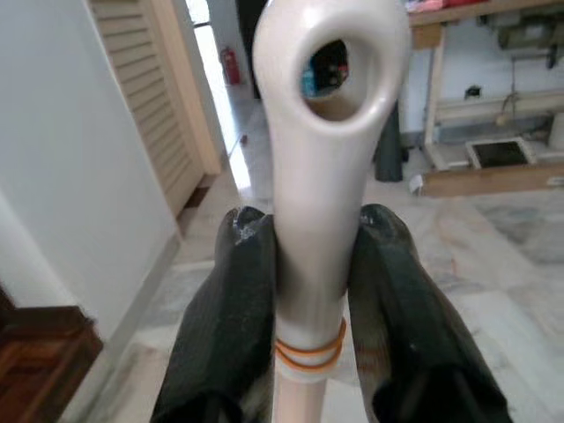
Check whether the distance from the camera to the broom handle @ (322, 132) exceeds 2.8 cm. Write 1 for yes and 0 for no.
1
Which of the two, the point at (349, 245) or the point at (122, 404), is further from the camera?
The point at (122, 404)
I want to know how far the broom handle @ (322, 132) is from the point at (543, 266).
123 cm
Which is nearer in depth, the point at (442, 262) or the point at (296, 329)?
The point at (296, 329)
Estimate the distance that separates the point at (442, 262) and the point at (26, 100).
117 cm
